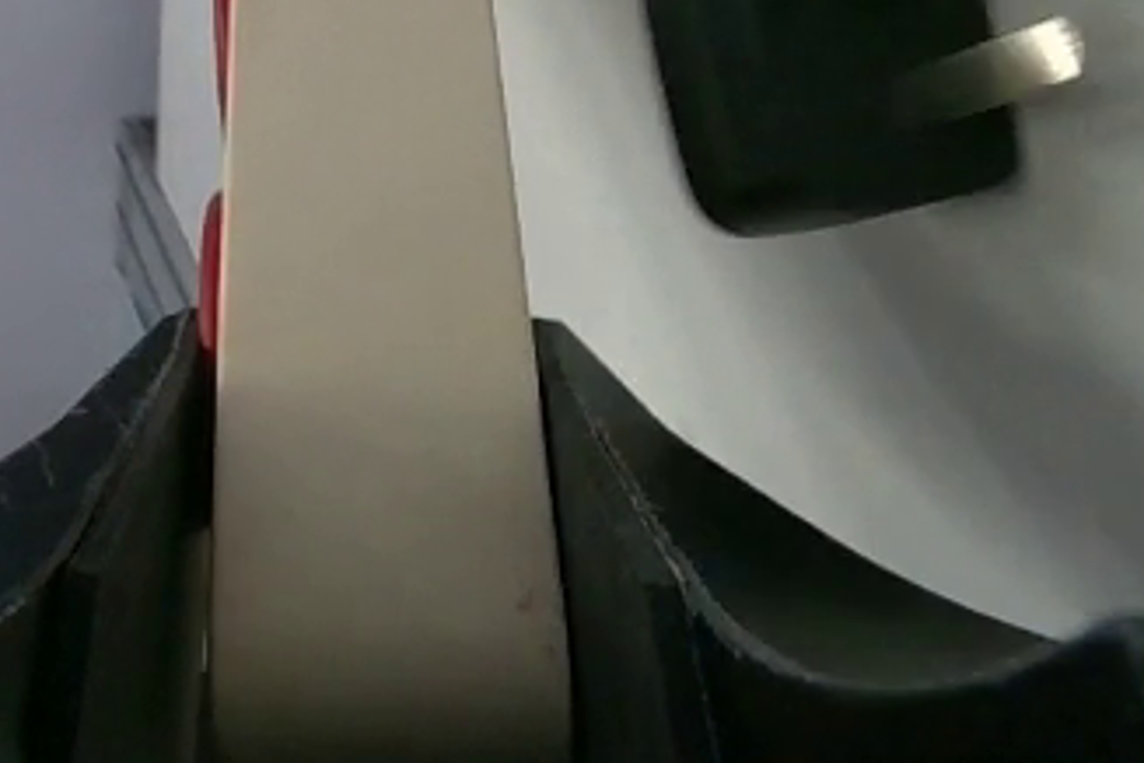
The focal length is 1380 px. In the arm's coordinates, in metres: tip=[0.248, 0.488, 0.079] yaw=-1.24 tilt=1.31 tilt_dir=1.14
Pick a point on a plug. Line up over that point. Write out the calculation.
Plug: at (841, 82)
Where the gripper would land: (879, 306)
Error right in the image ≈ 0.018 m (as if seen from straight overhead; perspective puts the point's pixel left of the landing spot)
Error up in the image ≈ 0.030 m
Image right, in the arm's axes = (cos(yaw), sin(yaw)) = (cos(-1.24), sin(-1.24)) = (0.325, -0.946)
Image up, in the arm's axes = (-sin(yaw), cos(yaw)) = (0.946, 0.325)
Move = error right × image right + error up × image up = 0.018 × (0.325, -0.946) + 0.030 × (0.946, 0.325) = (0.034, -0.007) m
Goal = tip + move = (0.248, 0.488) + (0.034, -0.007) = (0.282, 0.481) m
Length of the move = √(0.034² + (-0.007)²) = 0.035 m
Lined up already (within 0.02 m)? 0.035 ≥ 0.02, so no
